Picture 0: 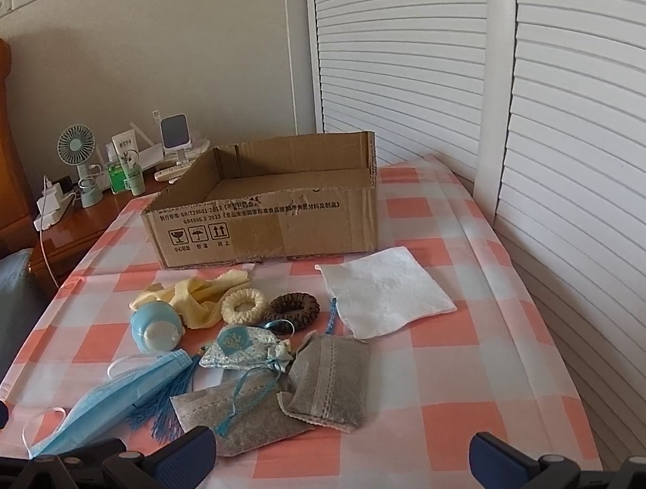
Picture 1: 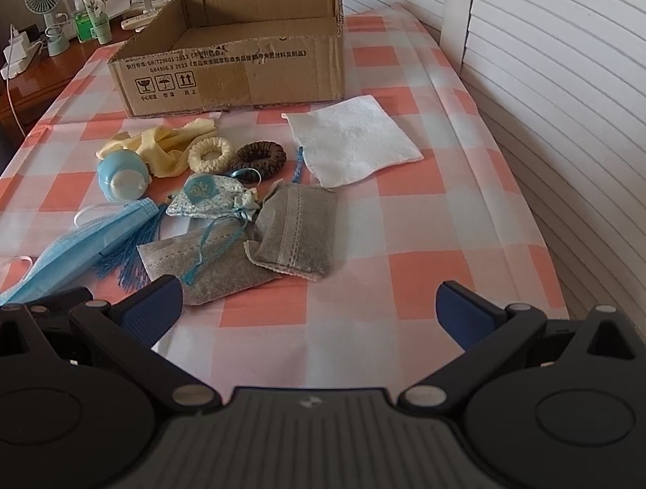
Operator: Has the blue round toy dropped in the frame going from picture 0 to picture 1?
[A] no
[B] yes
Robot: A
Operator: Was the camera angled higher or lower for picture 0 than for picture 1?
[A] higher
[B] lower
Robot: A
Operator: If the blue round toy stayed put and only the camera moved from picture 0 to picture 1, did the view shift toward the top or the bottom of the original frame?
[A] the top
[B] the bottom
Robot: B
